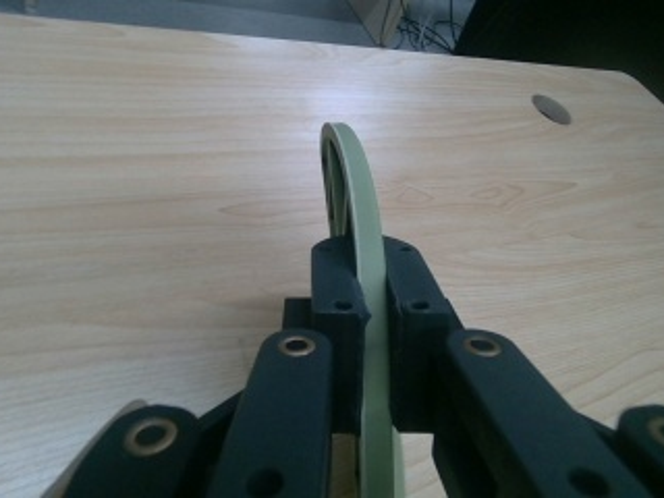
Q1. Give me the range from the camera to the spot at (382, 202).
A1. 31.2 cm

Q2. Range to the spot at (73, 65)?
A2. 28.7 cm

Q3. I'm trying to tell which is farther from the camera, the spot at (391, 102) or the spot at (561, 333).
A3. The spot at (391, 102)

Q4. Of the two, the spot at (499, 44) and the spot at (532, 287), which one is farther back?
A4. The spot at (499, 44)

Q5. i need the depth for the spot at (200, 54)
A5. 33.9 cm

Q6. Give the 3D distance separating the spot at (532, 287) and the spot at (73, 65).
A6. 34.1 cm

